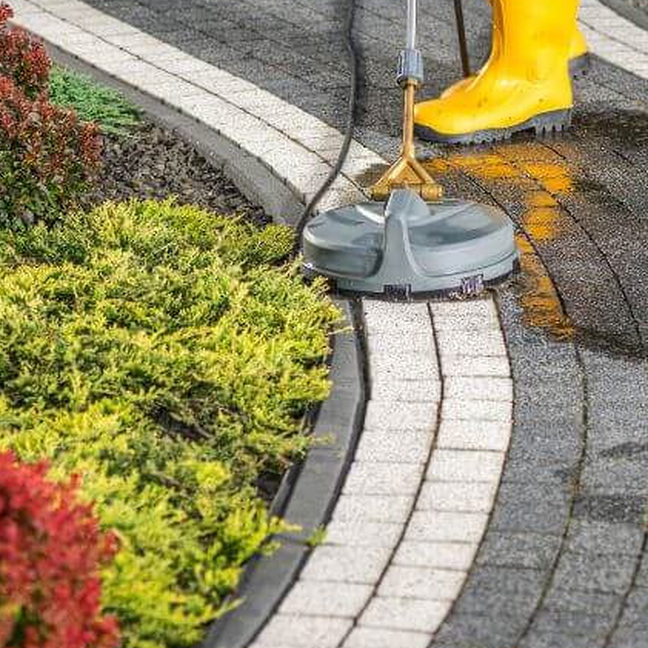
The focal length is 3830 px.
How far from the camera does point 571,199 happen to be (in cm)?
1263

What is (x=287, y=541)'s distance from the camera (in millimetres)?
8768

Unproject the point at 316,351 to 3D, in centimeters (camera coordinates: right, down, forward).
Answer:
(-2, 8, 1042)

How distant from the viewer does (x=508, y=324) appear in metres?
10.9

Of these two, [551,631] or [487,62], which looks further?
[487,62]

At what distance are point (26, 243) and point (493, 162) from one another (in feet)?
7.27

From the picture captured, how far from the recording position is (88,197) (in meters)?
12.7

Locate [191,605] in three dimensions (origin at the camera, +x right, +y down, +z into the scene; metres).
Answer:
(-0.28, 0.60, 8.19)

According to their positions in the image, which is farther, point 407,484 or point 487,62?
point 487,62

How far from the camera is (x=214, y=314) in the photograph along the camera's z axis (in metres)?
10.7

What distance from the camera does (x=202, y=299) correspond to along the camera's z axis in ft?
35.5

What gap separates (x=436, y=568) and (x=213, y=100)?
6.07 meters

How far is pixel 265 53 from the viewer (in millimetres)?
15468

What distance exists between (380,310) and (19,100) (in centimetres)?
155

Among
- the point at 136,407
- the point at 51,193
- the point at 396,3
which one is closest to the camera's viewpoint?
the point at 136,407

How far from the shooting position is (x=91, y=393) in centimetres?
991

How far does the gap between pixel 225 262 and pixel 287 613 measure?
3340mm

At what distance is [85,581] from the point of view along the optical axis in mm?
7503

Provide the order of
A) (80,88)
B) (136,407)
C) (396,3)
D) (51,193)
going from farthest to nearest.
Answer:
1. (396,3)
2. (80,88)
3. (51,193)
4. (136,407)

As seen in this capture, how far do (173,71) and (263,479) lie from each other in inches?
231

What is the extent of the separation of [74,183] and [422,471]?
303 centimetres

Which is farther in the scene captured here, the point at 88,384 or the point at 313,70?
the point at 313,70

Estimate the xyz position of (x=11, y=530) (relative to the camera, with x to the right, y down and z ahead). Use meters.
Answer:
(-0.60, 0.39, 7.32)
